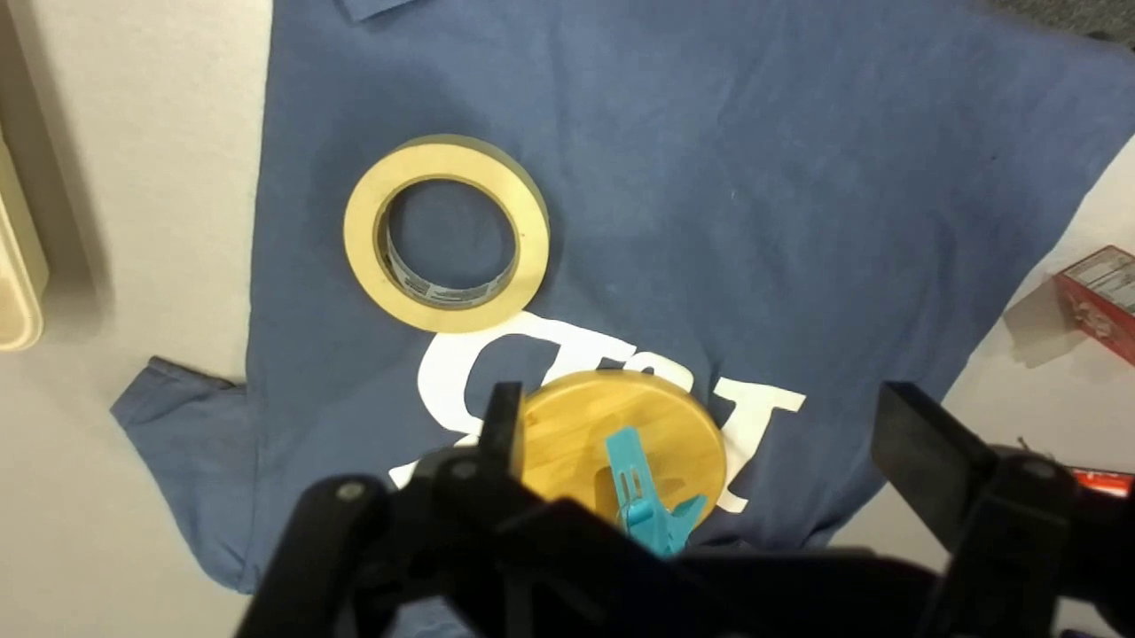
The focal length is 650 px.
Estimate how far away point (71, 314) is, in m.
0.430
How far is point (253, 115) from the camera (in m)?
0.366
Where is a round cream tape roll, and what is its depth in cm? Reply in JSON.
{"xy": [439, 308], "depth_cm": 38.1}
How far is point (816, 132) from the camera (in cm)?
35.3
